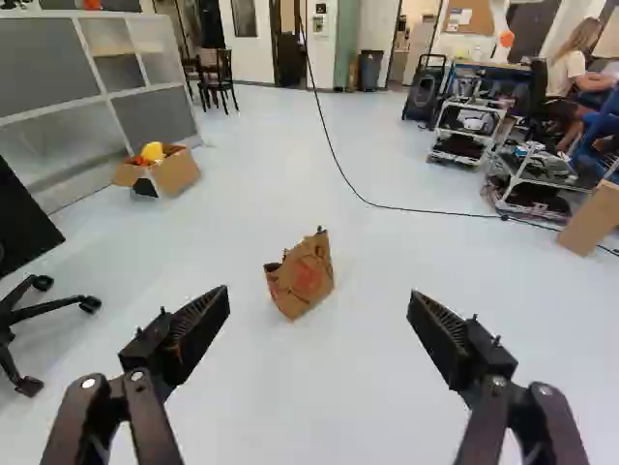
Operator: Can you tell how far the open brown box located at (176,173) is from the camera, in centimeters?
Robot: 189.8 cm
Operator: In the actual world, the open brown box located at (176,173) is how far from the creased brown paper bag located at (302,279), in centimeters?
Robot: 154.0 cm
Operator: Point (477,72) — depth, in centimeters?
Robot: 348.7 cm
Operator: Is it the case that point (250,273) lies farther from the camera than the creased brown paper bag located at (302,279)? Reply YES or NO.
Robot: YES
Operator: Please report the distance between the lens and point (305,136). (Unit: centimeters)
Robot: 332.6 cm
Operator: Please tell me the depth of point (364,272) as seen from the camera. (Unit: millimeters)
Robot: 1348 mm
